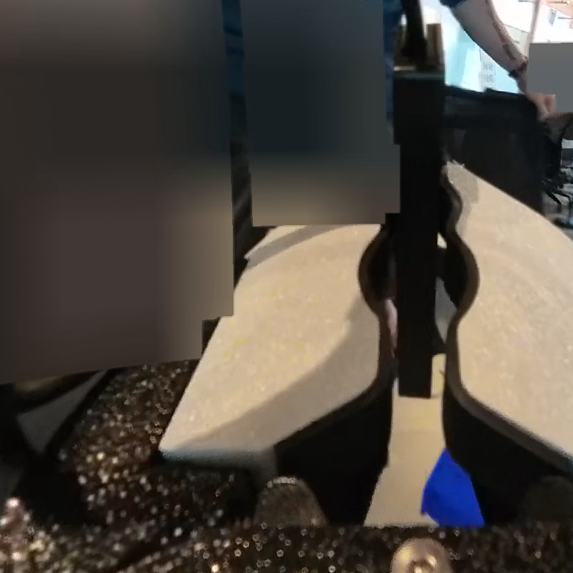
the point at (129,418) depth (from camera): 8 cm
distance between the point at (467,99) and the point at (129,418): 100 cm
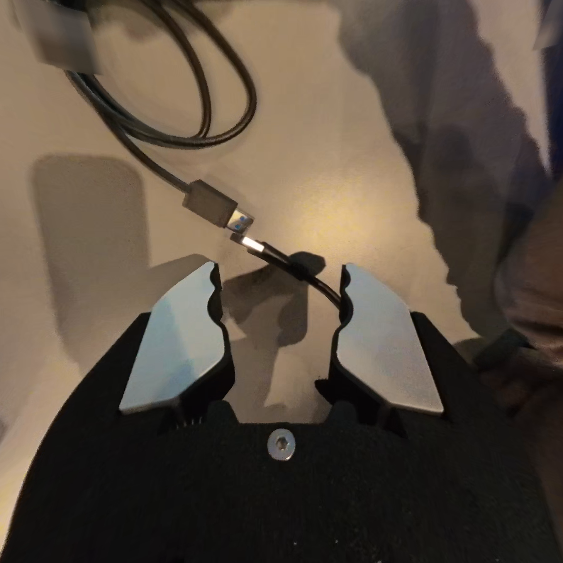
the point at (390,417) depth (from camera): 6 cm
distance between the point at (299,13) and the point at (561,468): 29 cm
